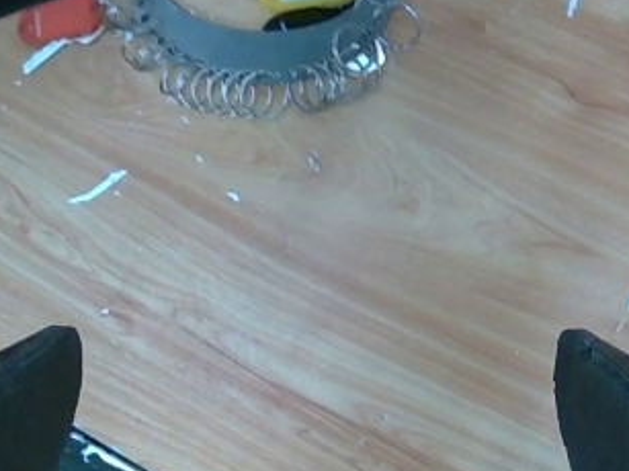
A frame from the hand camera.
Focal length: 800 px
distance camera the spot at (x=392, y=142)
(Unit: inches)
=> 15 in.
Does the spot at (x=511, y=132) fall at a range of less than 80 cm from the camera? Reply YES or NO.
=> YES.
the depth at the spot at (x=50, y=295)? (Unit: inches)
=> 16 in.
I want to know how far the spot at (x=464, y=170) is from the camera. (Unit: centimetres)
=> 37 cm.
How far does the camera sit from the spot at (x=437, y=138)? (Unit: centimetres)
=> 37 cm.
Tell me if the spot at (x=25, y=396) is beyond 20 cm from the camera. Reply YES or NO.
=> NO.
